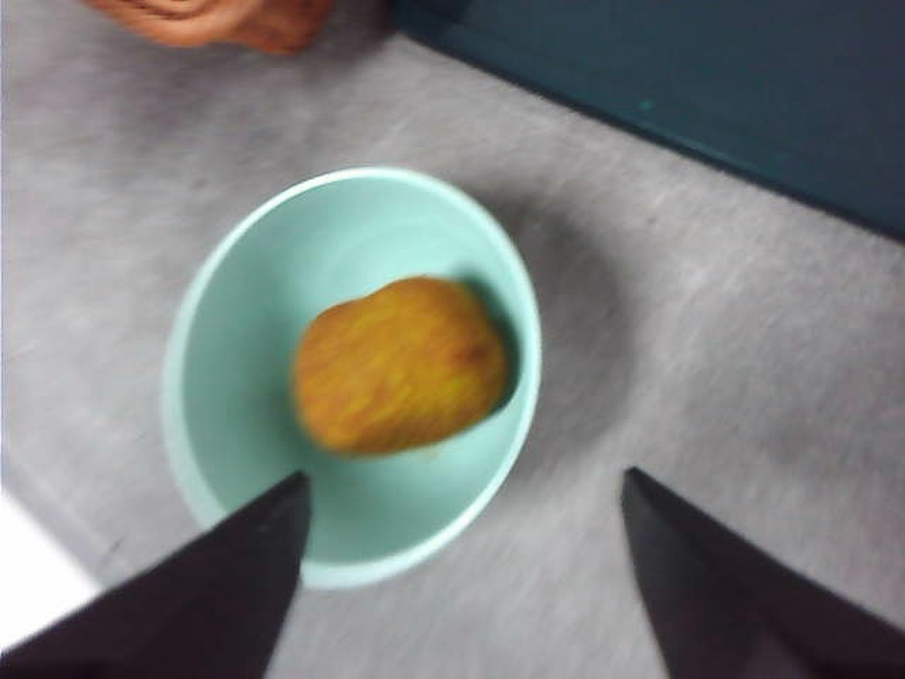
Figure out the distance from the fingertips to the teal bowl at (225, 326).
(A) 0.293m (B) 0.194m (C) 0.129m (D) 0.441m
C
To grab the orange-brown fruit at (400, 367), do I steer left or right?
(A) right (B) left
B
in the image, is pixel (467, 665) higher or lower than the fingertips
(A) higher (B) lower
B
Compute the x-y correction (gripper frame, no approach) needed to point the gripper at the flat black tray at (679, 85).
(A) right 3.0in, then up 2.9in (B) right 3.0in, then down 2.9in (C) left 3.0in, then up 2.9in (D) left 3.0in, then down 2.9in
A
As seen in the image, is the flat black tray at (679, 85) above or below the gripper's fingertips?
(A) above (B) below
A
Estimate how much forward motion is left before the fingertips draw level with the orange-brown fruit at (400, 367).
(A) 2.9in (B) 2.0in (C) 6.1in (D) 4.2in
A
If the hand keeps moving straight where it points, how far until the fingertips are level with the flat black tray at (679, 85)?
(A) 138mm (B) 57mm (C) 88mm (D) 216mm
A
